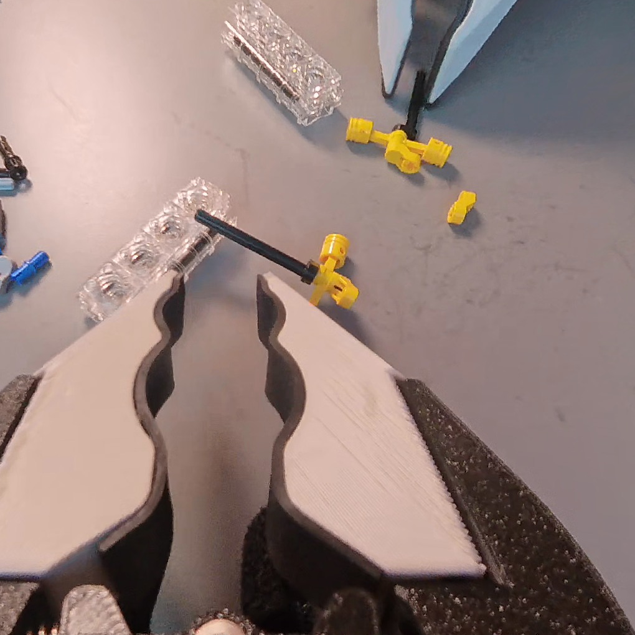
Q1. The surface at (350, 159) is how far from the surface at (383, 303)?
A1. Roughly 7.3 centimetres.

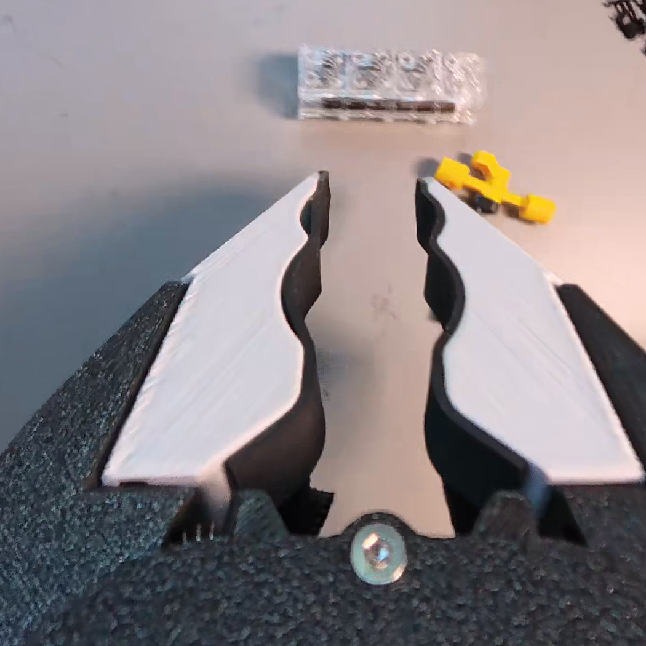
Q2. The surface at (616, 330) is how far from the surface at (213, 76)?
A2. Roughly 15.5 centimetres.

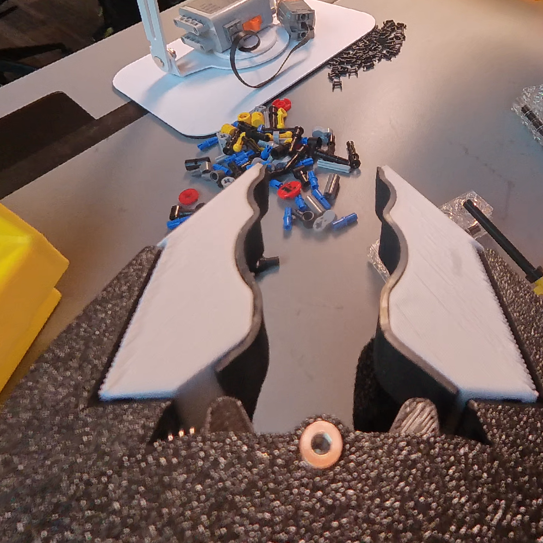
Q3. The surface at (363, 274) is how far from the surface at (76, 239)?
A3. Roughly 18.3 centimetres.

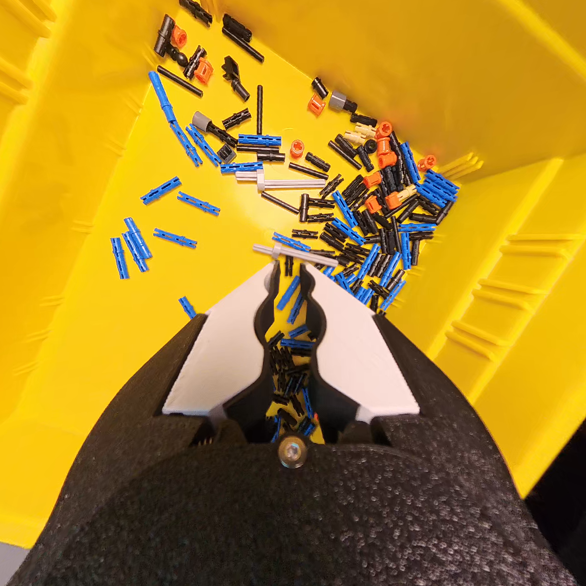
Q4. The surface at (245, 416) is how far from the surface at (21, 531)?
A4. Roughly 15.3 centimetres.

